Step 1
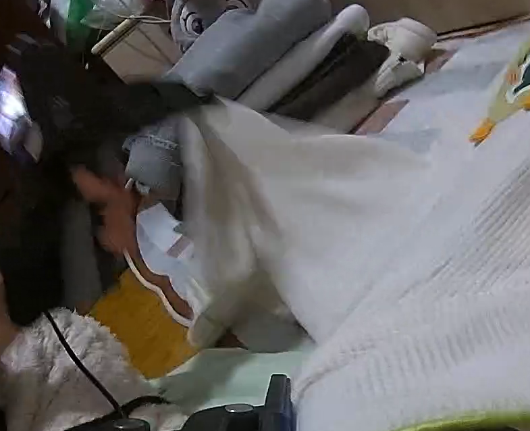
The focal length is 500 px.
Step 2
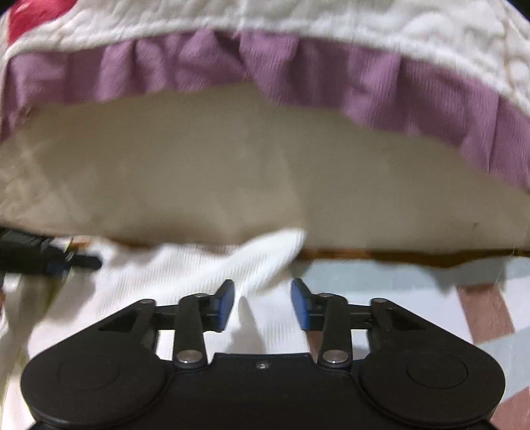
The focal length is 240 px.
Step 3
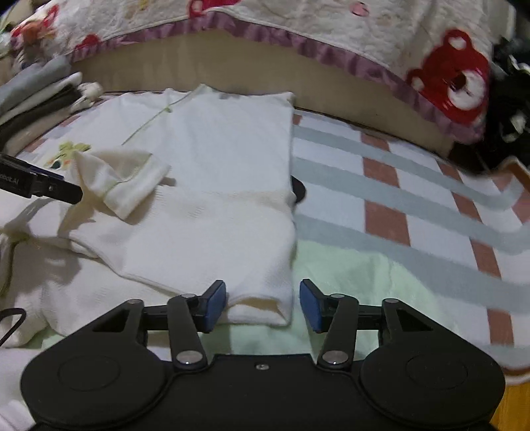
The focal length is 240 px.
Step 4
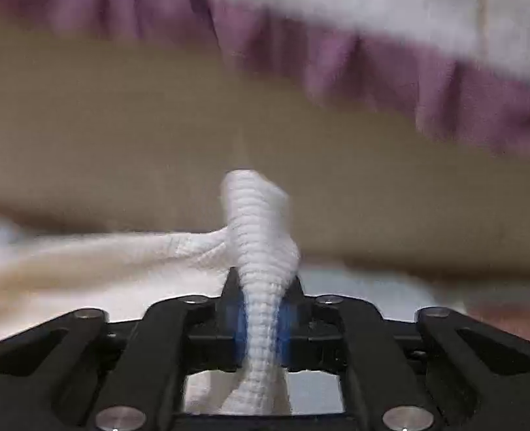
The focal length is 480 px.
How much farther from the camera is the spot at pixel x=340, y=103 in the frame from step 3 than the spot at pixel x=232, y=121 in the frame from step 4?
7.2 inches.
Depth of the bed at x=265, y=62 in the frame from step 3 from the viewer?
19.7 inches.
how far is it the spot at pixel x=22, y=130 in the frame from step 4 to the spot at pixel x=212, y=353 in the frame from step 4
13.2 inches.
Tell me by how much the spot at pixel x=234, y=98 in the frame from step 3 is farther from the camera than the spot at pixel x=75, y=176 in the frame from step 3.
14.2 inches.
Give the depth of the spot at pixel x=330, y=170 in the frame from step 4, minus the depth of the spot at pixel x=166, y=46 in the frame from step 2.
10.1 inches.
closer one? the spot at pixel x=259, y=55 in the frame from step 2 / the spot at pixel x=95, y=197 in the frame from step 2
The spot at pixel x=259, y=55 in the frame from step 2.
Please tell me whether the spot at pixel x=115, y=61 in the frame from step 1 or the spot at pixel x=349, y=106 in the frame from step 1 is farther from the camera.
The spot at pixel x=115, y=61 in the frame from step 1.
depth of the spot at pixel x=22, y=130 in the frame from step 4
14.1 inches.
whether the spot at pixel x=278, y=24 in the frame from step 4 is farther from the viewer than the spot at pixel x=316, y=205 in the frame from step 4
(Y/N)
N.
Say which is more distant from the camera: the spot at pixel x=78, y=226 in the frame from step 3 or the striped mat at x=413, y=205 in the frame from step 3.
The striped mat at x=413, y=205 in the frame from step 3.
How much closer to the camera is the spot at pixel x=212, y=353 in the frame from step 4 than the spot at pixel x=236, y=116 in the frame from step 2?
1.1 inches.
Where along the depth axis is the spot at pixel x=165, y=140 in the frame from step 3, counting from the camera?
15.2 inches.
